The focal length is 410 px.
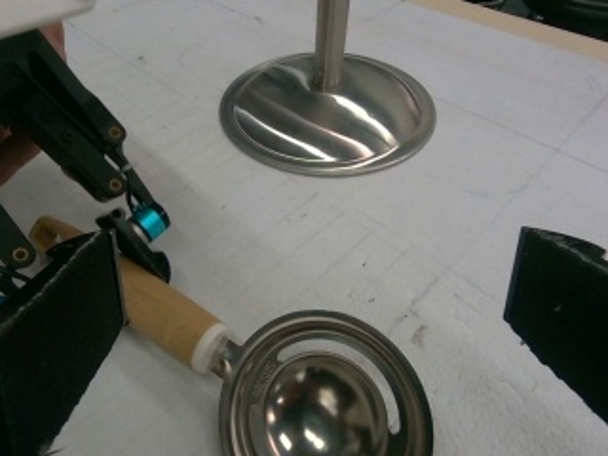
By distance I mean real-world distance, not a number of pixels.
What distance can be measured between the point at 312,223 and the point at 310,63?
159mm

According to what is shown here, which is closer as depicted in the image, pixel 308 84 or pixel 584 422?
pixel 584 422

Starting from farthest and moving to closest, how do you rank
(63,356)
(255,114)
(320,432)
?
(255,114) > (320,432) > (63,356)

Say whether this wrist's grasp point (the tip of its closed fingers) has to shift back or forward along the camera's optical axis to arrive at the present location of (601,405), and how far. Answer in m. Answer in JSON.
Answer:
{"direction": "back", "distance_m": 0.037}

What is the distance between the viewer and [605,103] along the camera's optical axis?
0.297 metres

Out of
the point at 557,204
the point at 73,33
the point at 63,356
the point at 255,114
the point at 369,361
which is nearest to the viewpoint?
the point at 63,356

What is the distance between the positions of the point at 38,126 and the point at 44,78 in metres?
0.021

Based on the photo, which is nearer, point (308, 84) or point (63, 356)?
point (63, 356)

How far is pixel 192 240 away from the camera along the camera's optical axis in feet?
0.693

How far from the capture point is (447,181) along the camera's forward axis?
0.799 ft

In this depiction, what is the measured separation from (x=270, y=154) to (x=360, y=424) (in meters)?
0.159

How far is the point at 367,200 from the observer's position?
232 mm

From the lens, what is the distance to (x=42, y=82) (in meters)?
0.156

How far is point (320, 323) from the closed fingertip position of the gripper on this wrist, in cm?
6.3

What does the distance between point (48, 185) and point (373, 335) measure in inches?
8.09

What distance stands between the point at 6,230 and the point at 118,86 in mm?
206

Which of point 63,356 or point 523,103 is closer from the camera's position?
point 63,356

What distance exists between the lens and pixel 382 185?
24.1 cm

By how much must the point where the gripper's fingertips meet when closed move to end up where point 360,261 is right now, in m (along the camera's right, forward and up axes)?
(0.028, 0.092, -0.010)

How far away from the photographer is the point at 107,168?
163mm

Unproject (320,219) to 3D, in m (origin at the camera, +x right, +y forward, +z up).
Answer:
(0.008, 0.223, 0.005)

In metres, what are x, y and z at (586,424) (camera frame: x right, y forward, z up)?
(0.103, 0.160, -0.072)

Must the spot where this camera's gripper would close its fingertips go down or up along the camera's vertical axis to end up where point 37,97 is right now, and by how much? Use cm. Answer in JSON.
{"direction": "up", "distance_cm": 5.6}

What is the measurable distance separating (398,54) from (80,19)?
0.306 metres

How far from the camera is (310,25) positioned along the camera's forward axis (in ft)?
1.242

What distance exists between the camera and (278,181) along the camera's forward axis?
241 millimetres

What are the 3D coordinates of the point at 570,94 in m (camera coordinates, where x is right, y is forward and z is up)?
(0.187, 0.305, 0.094)
